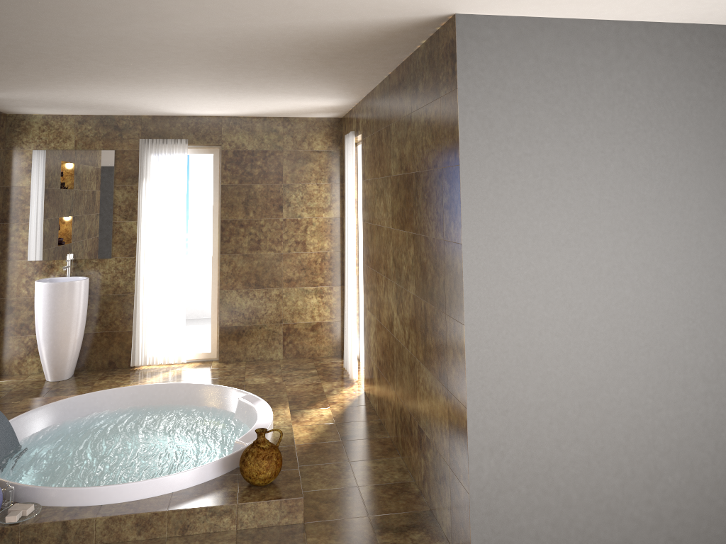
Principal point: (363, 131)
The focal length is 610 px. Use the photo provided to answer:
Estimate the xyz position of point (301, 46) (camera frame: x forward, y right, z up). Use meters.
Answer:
(3.48, -0.35, 0.48)

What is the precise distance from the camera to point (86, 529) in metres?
2.94

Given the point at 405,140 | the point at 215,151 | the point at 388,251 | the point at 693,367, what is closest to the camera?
the point at 693,367

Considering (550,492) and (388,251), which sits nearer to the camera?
(550,492)

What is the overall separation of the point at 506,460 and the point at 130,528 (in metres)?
1.85

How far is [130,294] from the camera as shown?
607 cm

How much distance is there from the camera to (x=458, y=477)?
2.80 metres

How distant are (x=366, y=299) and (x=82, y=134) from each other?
3.32m

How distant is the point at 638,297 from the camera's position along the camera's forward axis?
2891 millimetres

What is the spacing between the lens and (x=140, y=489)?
3.13 metres

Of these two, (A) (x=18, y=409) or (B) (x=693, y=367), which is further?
(A) (x=18, y=409)

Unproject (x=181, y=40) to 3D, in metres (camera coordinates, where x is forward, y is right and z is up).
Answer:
(3.32, -0.99, 0.49)

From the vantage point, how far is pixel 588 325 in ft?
9.29

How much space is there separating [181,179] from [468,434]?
14.2 feet

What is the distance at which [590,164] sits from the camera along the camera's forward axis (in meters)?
2.92

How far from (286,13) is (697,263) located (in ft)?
7.58

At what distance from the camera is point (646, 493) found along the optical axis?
9.17 feet

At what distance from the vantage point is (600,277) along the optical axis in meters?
2.87

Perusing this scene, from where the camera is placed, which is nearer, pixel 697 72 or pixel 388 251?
pixel 697 72

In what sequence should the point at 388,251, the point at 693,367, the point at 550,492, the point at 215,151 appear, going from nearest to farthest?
1. the point at 550,492
2. the point at 693,367
3. the point at 388,251
4. the point at 215,151

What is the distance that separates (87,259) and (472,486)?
15.3ft

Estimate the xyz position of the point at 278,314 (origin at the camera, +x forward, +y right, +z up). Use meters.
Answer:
(6.30, -0.86, -1.89)

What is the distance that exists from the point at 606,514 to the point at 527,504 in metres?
0.38
